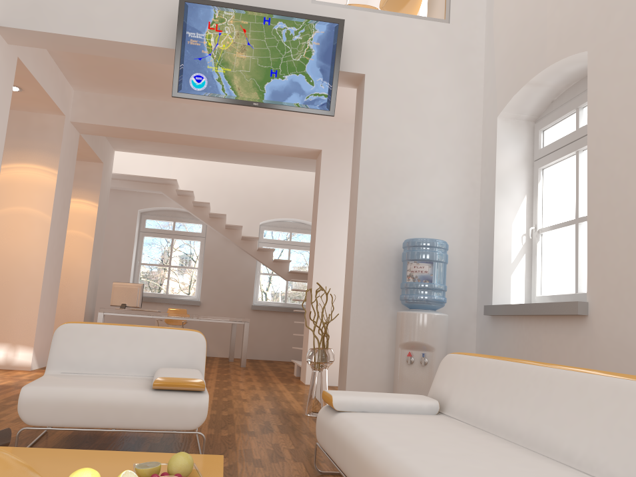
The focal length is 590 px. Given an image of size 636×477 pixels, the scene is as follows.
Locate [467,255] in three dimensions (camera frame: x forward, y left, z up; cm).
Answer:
(522, -132, -15)

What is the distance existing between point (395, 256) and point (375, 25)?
2.11 meters

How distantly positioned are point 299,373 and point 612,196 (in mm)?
5604

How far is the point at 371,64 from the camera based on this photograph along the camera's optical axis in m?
5.32

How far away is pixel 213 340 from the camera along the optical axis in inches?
434

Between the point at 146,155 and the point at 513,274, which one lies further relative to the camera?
the point at 146,155

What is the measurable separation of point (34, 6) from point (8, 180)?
2.62m

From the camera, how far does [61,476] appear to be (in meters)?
2.10

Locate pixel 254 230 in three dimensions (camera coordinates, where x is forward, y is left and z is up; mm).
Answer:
(11395, 1221, 161)

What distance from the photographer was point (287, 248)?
38.6ft

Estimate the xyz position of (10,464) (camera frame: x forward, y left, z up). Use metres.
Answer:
(0.42, 0.22, -0.16)

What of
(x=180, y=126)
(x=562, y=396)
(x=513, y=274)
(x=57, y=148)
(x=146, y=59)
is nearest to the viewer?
(x=562, y=396)

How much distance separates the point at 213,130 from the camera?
7509 mm

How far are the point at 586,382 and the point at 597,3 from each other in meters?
2.81

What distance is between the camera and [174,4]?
5110 mm

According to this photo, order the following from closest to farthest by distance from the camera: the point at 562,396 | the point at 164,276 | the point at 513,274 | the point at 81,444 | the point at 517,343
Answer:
1. the point at 562,396
2. the point at 81,444
3. the point at 517,343
4. the point at 513,274
5. the point at 164,276

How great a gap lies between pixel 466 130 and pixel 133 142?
5.93 m

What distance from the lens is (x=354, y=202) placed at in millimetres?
5250

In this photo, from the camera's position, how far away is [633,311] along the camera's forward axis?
3179 mm

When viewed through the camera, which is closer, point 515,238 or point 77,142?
point 515,238

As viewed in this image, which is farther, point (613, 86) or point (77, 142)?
point (77, 142)

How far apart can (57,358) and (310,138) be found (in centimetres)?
489

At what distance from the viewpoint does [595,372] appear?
6.50 feet
